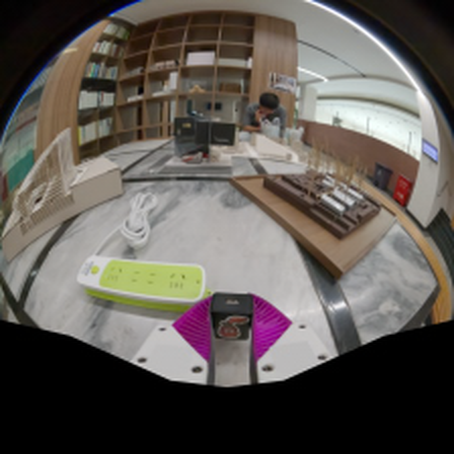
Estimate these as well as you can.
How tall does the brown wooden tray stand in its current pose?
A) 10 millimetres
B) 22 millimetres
B
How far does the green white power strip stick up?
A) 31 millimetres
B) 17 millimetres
A
